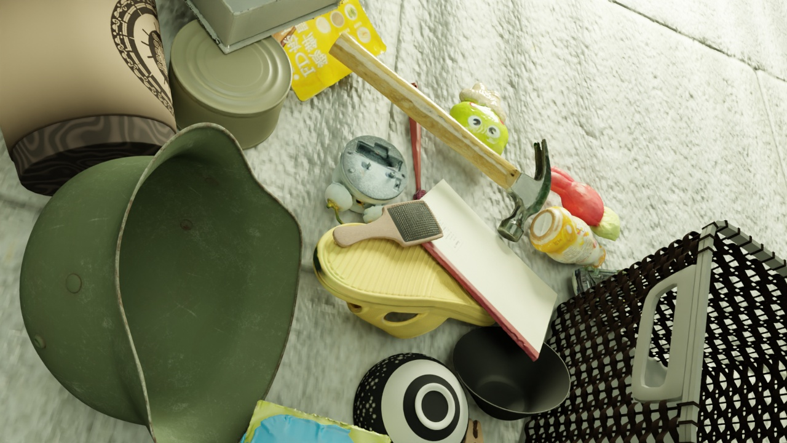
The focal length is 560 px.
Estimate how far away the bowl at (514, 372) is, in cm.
60.8
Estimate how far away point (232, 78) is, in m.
0.579
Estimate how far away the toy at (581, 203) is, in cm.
77.3
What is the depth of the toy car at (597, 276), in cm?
74.8
